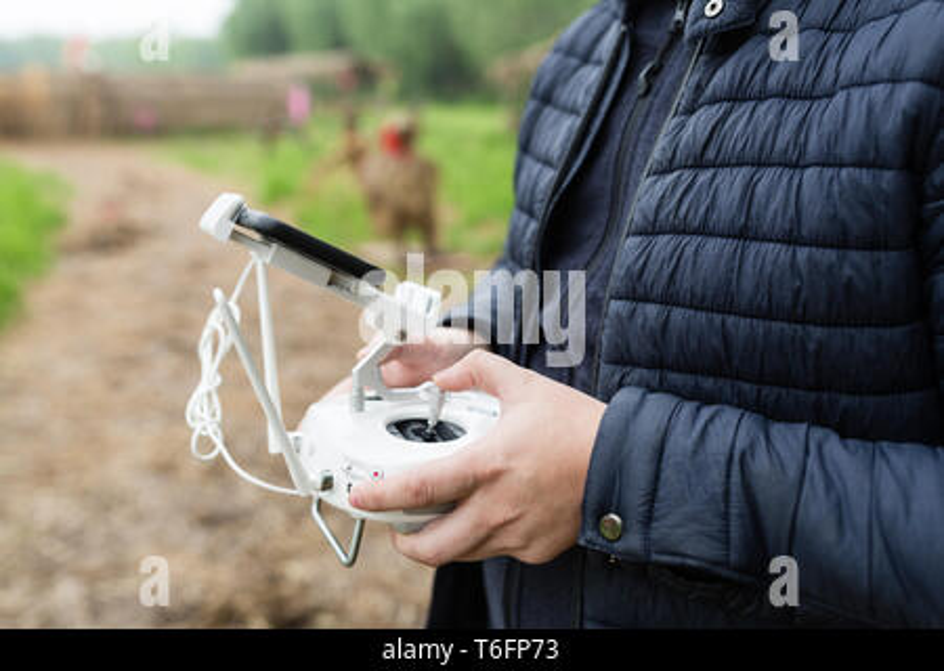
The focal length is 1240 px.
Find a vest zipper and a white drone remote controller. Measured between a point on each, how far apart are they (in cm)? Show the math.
Vest zipper: pixel (630, 214), depth ~ 89.7 cm
White drone remote controller: pixel (338, 420), depth ~ 88.8 cm
Offset in the image plane ~ 25.7 cm
Depth offset = 89.7 - 88.8 = 0.9 cm
Distance = sqrt(offset in the image plane**2 + depth offset**2) = sqrt(25.7**2 + 0.9**2) = 25.7 cm
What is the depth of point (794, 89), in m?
0.830
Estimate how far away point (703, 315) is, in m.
0.847
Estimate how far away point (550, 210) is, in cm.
97.8
